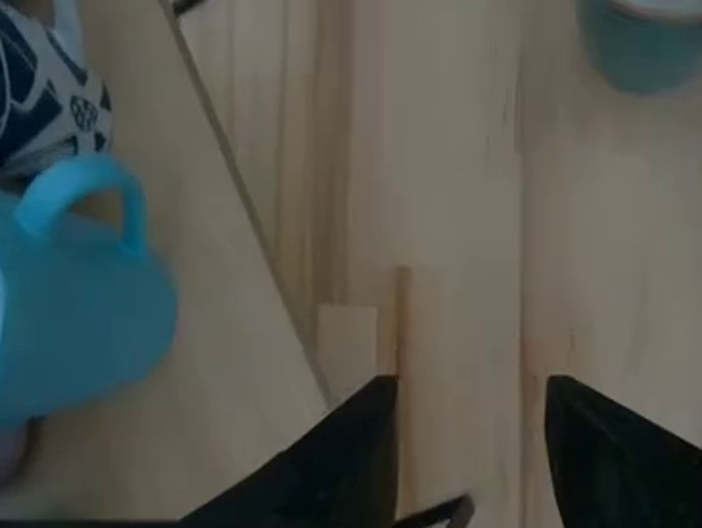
what in-plane offset gets the end effector aligned with the handle @ (87, 173) in the wrist cam view -> Move 12 cm left and 3 cm up to align with the handle @ (87, 173).
Is the handle @ (87, 173) still farther away than 4.2 cm along the line the tool tip is pointing? (Y/N) -> Y.
whats the distance gripper tips -> the mug @ (6, 360) -> It's 15 cm.
